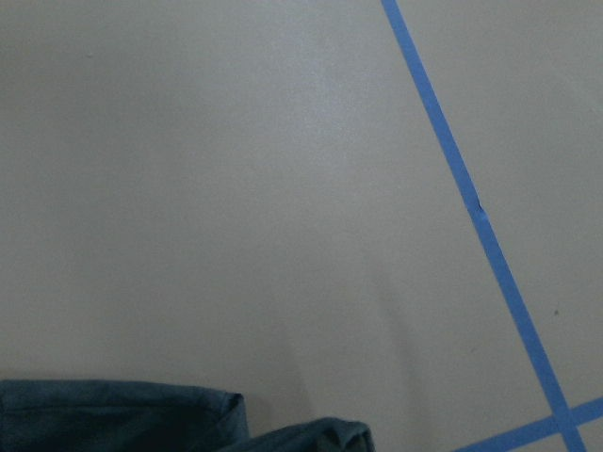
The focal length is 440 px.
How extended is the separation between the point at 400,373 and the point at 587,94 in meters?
0.226

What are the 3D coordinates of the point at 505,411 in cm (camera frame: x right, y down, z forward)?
(11.7, 10.8, 25.1)

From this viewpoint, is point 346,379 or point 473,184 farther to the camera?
point 473,184

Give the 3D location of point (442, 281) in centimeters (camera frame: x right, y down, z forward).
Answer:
(8.6, 3.5, 26.9)

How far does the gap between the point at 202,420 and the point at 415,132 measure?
224mm

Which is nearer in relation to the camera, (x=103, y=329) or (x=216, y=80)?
(x=103, y=329)

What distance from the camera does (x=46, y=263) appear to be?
27.6 cm

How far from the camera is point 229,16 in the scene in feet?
1.032

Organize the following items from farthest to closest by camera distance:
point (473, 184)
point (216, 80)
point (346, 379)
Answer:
point (216, 80) → point (473, 184) → point (346, 379)

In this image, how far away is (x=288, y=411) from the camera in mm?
253

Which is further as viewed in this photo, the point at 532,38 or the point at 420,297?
the point at 532,38

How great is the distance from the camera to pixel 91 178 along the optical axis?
287 millimetres

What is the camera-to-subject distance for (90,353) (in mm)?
263

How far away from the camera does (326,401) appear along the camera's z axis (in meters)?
0.254

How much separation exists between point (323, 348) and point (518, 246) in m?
0.137

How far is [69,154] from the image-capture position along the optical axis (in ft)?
0.954

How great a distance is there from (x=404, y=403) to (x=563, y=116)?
0.215 metres

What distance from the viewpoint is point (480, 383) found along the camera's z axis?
0.255 m

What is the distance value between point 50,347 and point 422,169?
0.847 ft

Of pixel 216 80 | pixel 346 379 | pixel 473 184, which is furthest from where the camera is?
pixel 216 80

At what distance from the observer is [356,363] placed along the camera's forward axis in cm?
25.9

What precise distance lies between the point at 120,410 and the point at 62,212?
130 millimetres

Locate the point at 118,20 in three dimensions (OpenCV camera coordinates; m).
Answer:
(-0.134, -0.148, 0.315)
